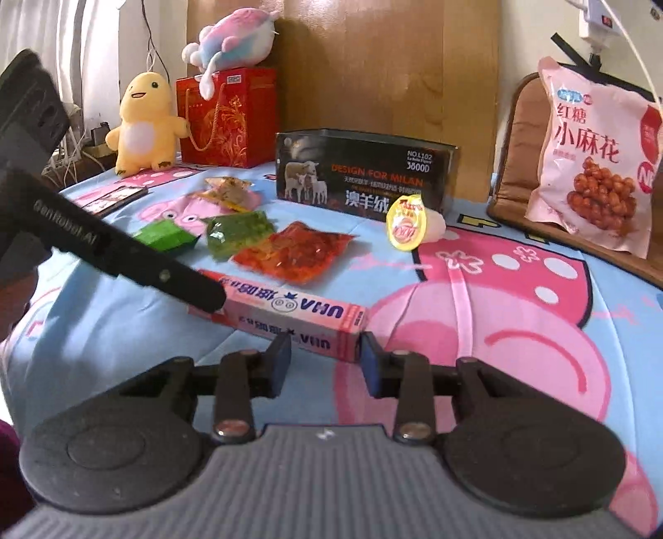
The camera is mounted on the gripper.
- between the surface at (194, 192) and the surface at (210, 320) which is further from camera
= surface at (194, 192)
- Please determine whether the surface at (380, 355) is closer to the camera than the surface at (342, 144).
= Yes
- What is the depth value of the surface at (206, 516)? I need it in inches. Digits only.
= 1.3
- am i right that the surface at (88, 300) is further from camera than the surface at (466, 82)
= No
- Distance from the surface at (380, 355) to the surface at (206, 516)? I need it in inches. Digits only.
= 3.2
